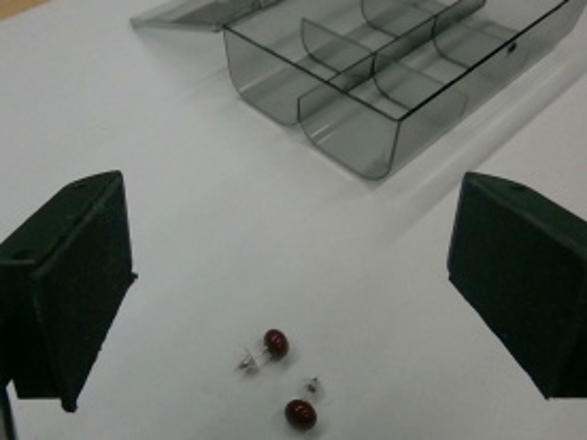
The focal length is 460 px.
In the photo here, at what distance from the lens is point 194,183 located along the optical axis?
0.804 feet

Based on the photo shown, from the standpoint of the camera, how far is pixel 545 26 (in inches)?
10.45

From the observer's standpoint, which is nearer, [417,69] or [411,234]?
[411,234]

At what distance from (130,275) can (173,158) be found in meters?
0.17

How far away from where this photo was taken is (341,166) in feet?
0.82

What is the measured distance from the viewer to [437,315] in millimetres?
194

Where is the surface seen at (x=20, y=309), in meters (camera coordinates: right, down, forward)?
(-0.042, 0.014, 0.067)

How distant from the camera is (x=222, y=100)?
290 mm

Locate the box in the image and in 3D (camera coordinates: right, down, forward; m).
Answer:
(347, 130), at (0.026, -0.044, 0.229)

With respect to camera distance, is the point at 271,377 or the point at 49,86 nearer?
the point at 271,377

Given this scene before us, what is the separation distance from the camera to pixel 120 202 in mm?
97

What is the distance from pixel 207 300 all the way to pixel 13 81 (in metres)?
0.24

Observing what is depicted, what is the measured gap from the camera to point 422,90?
0.28 metres

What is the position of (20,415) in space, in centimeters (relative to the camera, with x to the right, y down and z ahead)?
(-10.5, 7.6, 16.9)

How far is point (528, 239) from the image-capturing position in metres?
0.09

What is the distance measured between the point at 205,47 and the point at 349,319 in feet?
0.76

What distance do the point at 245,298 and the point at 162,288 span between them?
3.8 cm

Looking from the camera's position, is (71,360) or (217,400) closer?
(71,360)
